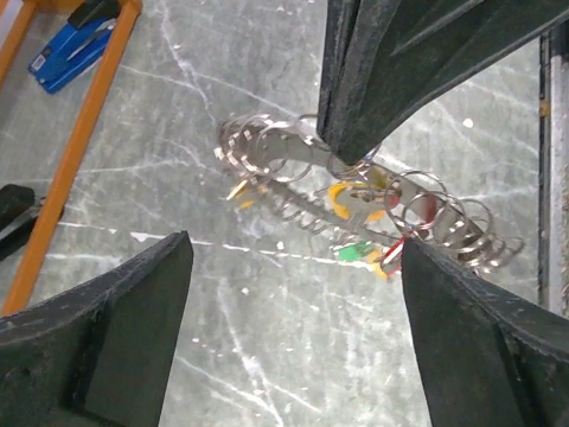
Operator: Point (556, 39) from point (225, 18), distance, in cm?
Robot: 40.9 centimeters
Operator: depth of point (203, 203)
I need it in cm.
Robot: 53.2 centimeters
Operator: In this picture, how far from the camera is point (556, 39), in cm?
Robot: 50.1 centimeters
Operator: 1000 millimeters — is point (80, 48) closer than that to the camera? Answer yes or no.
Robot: Yes
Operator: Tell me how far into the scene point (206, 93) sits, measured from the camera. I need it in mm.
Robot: 581 millimeters
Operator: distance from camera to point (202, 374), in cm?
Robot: 47.2 centimeters
